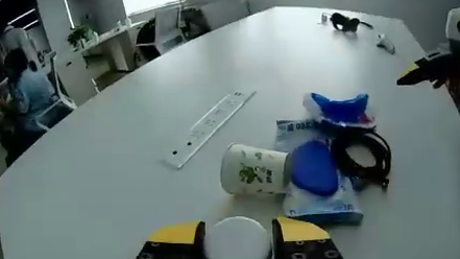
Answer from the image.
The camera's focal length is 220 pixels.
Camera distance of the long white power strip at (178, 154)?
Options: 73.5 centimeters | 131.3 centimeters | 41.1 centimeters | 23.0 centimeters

41.1 centimeters

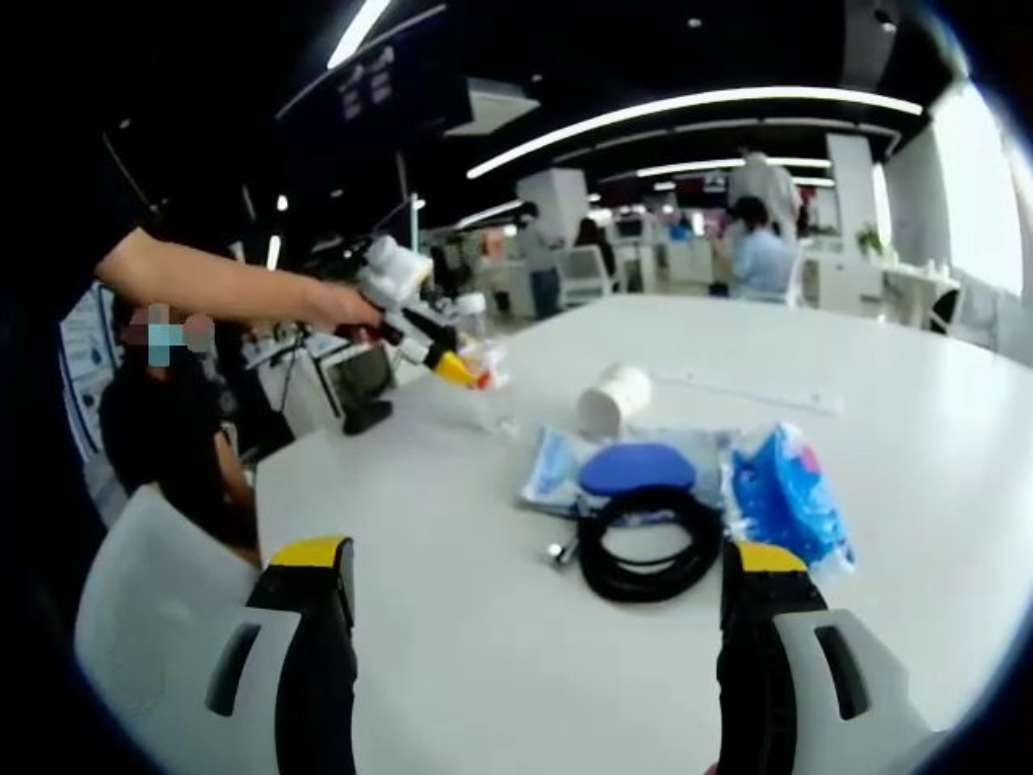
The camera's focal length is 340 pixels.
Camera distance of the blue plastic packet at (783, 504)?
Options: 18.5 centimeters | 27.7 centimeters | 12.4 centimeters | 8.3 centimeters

18.5 centimeters

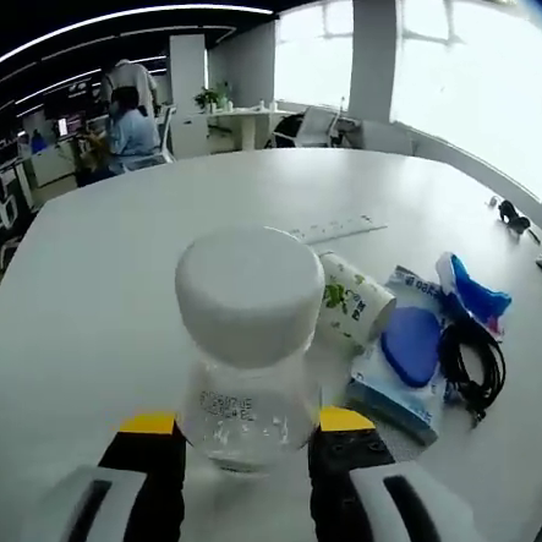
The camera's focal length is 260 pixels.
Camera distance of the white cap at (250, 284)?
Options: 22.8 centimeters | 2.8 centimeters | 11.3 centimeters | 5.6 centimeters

5.6 centimeters

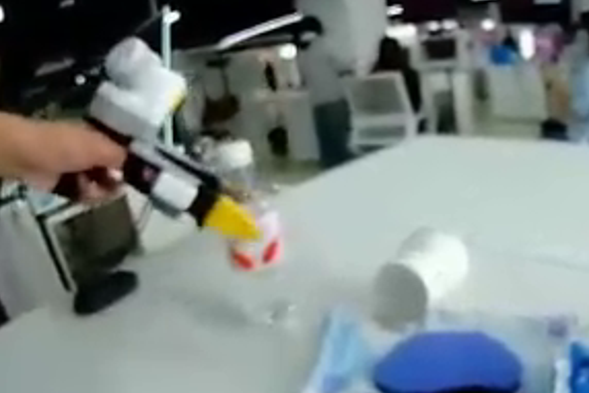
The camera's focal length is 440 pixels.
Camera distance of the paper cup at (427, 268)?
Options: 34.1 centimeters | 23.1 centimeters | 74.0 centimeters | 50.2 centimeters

34.1 centimeters

